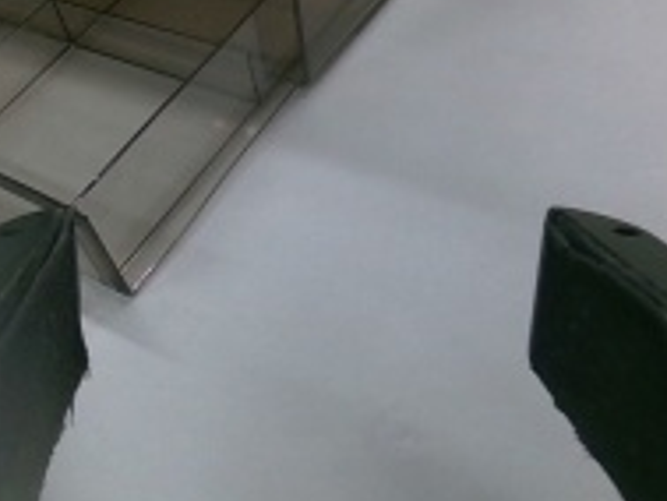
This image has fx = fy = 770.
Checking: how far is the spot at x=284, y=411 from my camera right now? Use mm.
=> 154
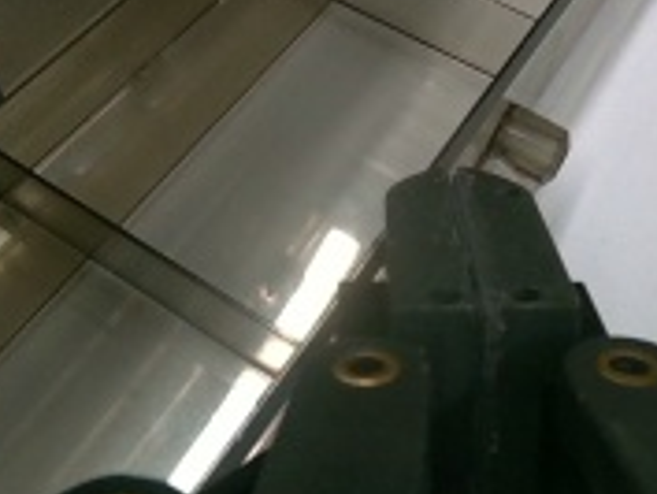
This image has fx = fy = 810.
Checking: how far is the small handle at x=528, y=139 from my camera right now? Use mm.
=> 124
